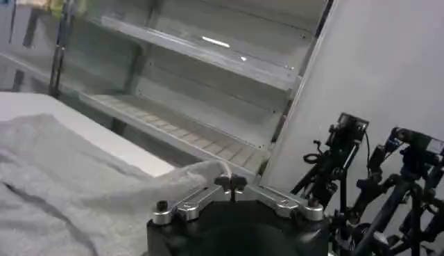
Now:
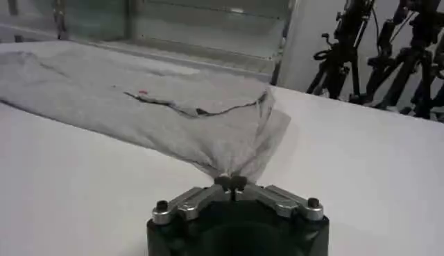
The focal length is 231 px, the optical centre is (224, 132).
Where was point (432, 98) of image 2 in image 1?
[422, 230]
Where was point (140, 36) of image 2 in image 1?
[138, 93]
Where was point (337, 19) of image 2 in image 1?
[330, 131]
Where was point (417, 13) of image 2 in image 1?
[408, 145]
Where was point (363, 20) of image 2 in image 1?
[355, 144]
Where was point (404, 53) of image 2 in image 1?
[393, 181]
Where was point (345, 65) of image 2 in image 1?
[333, 182]
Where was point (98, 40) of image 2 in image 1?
[92, 90]
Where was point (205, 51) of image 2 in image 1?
[196, 125]
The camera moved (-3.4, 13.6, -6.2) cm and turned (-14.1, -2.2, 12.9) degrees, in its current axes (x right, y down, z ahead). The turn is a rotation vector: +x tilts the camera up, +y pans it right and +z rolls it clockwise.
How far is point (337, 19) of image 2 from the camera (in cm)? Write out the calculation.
Match in image 1: (330, 131)
Lens distortion: small
Without the rotation = (330, 131) rotated by (14.1, 2.2, -12.9) degrees = (336, 46)
Parallax in y = 46 − 19 = 27 px
Pixels from centre = 46 − 132 = -86 px
Depth = (focal length × move down − pixels from centre × move ahead) / parallax = (231 × 13.6 − (-86) × (-6.2)) / 27 = (3141.6 − 533.2) / 27 = 2608.4 / 27 = 96.6 cm
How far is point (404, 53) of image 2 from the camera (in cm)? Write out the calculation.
Match in image 1: (393, 181)
Lens distortion: small
Without the rotation = (393, 181) rotated by (14.1, 2.2, -12.9) degrees = (407, 84)
Parallax in y = 84 − 53 = 31 px
Pixels from centre = 84 − 132 = -48 px
Depth = (focal length × move down − pixels from centre × move ahead) / parallax = (231 × 13.6 − (-48) × (-6.2)) / 31 = (3141.6 − 297.6) / 31 = 2844 / 31 = 91.7 cm
